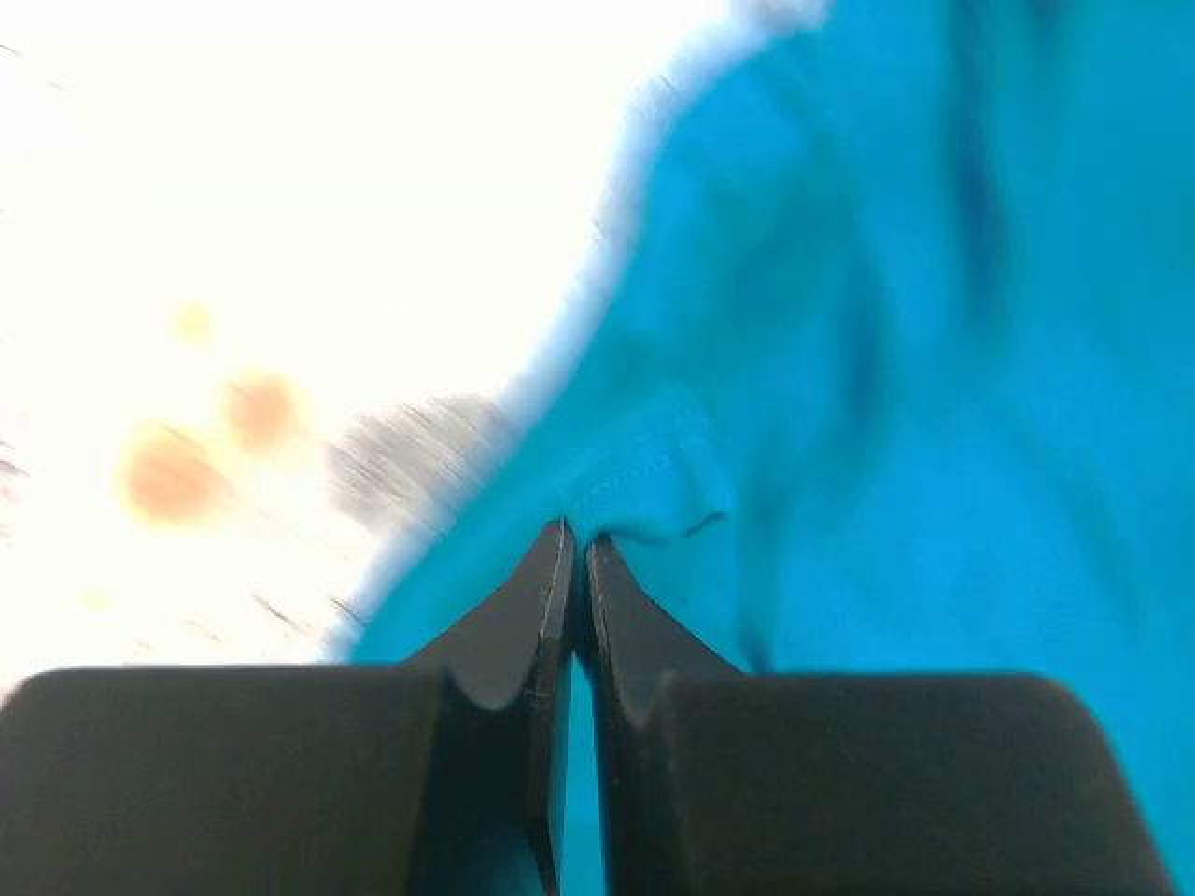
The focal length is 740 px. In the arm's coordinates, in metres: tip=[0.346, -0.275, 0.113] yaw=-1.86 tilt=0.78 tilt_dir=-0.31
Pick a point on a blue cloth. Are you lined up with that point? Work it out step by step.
Blue cloth: at (872, 415)
Spot straight below the gripper: (573, 479)
Offset right in the picture ≈ 0.099 m
Offset up in the picture ≈ 0.022 m
Picture right, in the arm's axes = (cos(yaw), sin(yaw)) = (cos(-1.86), sin(-1.86)) = (-0.285, -0.958)
Picture up, in the arm's axes = (-sin(yaw), cos(yaw)) = (0.958, -0.285)
Move = offset right * picture right + offset up * picture up = 0.099 * (-0.285, -0.958) + 0.022 * (0.958, -0.285) = (-0.007, -0.101) m
New position = tip + move = (0.346, -0.275) + (-0.007, -0.101) = (0.339, -0.376) m
Length of the move = sqrt((-0.007)^2 + (-0.101)^2) = 0.101 m
Lined up (within 0.02 m)? 0.101 >= 0.02, so no
